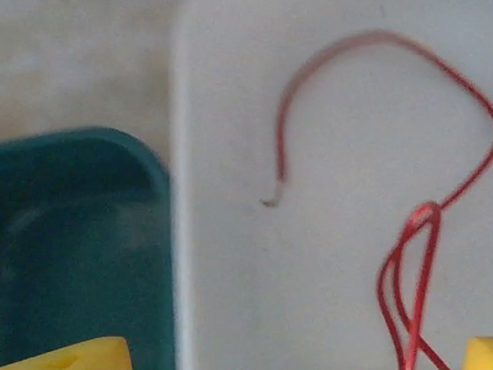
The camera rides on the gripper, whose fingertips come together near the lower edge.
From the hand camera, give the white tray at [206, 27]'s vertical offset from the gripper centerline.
Up by 3.2 cm
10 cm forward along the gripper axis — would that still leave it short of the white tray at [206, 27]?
Yes
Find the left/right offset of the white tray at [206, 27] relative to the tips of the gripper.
Left by 4.0 cm
